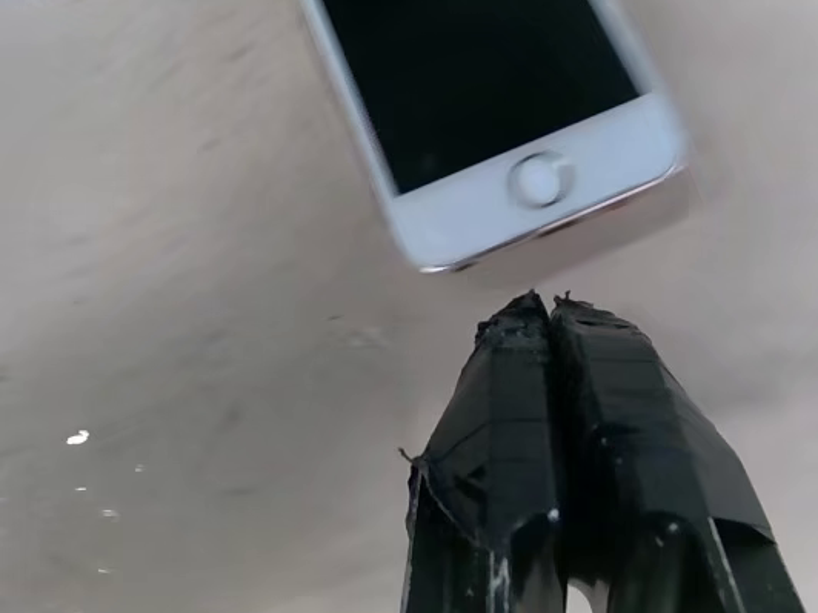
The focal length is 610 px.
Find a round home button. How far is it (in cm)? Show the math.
Position in the image: (542, 177)
Edges: (513, 194), (569, 166)
Size in the image = sqrt((569 - 513)^2 + (194 - 166)^2) = 63 px
Real size: about 1.2 cm
Distance = focal length * real size / size in the image = 610 * 1.2 / 63 = 11.6 cm
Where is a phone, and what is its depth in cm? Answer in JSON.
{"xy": [511, 111], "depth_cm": 11.4}
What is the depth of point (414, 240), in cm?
11.3
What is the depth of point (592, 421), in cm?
6.4
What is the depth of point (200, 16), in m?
0.134
